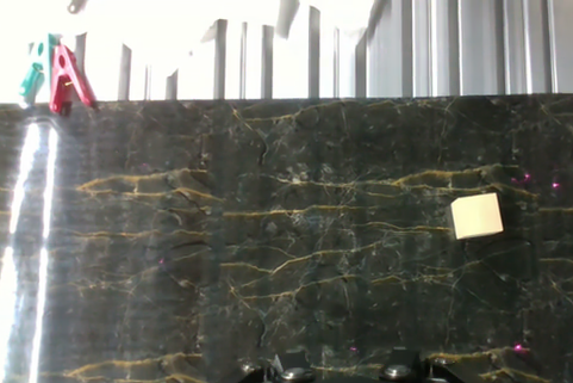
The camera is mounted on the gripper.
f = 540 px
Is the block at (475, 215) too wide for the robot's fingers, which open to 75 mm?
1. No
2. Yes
1. No
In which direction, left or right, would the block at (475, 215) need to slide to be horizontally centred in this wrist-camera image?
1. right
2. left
2. left
